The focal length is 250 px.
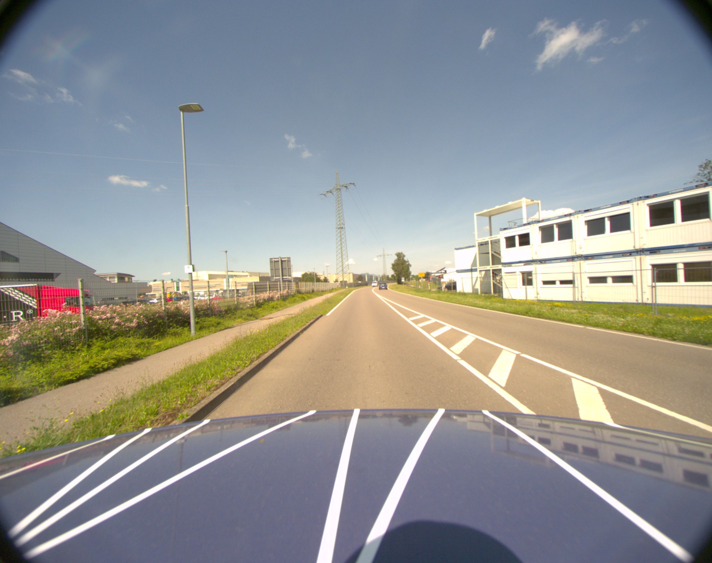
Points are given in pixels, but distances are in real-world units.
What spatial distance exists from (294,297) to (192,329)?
16.4m

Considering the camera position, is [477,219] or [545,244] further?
[477,219]

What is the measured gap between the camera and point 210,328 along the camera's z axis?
983cm

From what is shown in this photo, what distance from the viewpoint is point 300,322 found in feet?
31.3

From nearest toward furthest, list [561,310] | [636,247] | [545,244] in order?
1. [561,310]
2. [636,247]
3. [545,244]

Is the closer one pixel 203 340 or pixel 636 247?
pixel 203 340

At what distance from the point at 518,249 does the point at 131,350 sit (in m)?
21.8

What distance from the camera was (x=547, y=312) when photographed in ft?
34.0

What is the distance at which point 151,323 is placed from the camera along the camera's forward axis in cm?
823

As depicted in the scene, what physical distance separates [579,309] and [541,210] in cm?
1506

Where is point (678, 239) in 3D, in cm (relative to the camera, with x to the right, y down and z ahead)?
(1519, -212, 1183)

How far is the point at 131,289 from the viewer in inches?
295

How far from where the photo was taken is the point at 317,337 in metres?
7.87

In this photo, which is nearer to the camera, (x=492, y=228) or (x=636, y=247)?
(x=636, y=247)

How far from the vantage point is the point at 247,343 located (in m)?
6.19

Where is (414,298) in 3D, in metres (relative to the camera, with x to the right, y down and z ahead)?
(5.14, 1.31, 22.50)

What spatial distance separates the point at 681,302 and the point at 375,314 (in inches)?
570

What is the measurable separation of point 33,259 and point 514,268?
3392 inches

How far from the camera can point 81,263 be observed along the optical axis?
60.2 m

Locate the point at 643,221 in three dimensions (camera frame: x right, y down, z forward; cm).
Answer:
(1462, -321, 1279)

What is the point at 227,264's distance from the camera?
21105 mm

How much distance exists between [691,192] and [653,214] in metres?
2.53

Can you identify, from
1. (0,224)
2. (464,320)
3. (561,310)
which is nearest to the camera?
(464,320)
